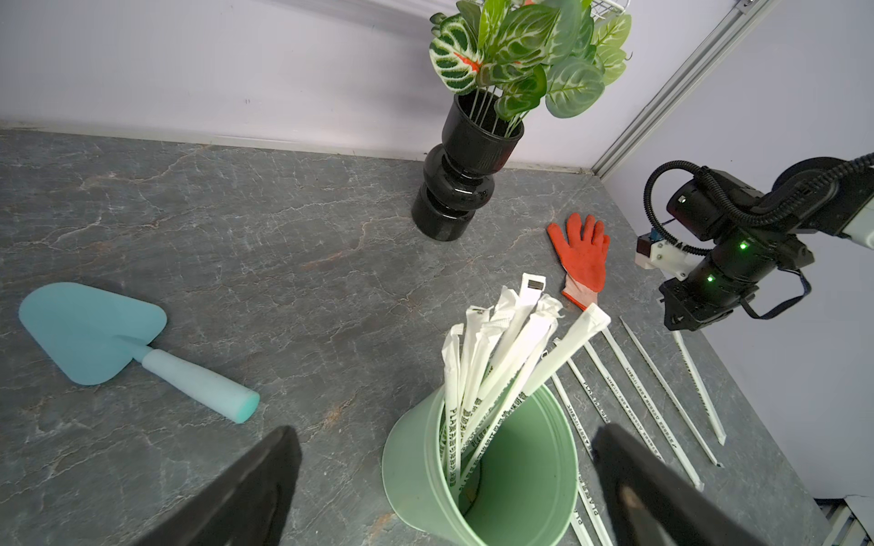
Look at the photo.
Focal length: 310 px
Would you say the blue trowel at (94, 336) is left or right of the gripper? left
What 3D move, in the hand's own frame, puts the fingertips on the mint-green cup at (426, 463) in centimeters? 0.9 cm left, 10.4 cm down and 6.0 cm forward
How far ahead, along the approach direction, is the blue trowel at (94, 336) from the gripper fingers in centimeters? 15.3 cm
